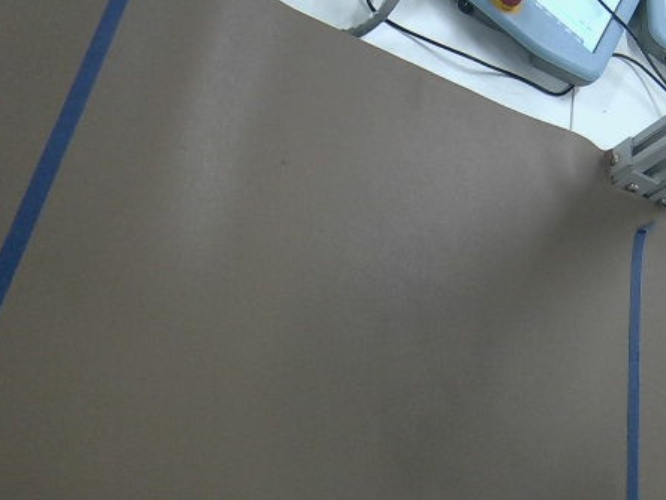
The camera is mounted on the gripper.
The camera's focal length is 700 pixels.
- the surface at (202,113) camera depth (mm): 429
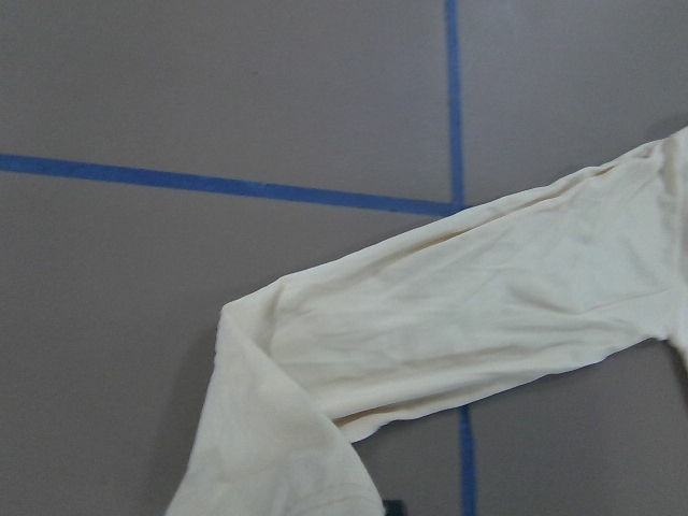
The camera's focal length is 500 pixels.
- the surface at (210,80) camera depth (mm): 326
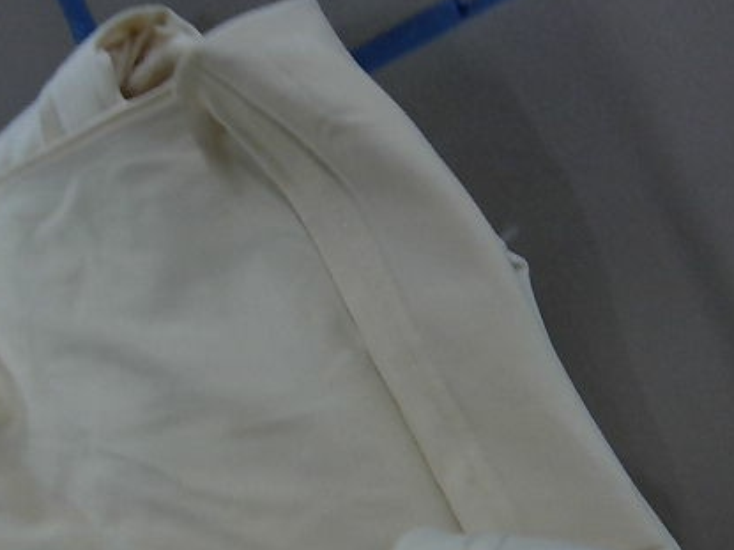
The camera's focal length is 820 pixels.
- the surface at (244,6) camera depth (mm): 287
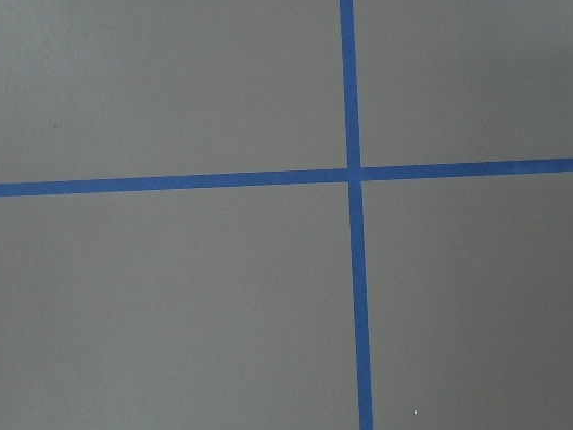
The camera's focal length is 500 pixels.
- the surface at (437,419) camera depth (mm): 361
